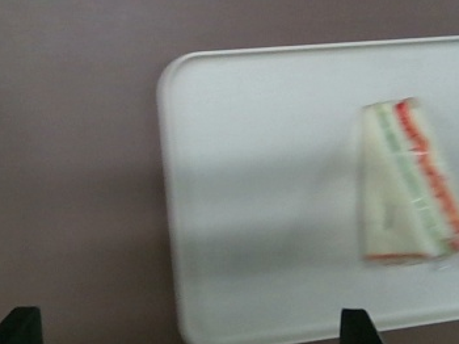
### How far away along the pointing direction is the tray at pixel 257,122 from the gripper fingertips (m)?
0.283 metres

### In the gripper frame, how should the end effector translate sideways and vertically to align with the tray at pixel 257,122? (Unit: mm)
right by 35 millimetres, then up by 32 millimetres

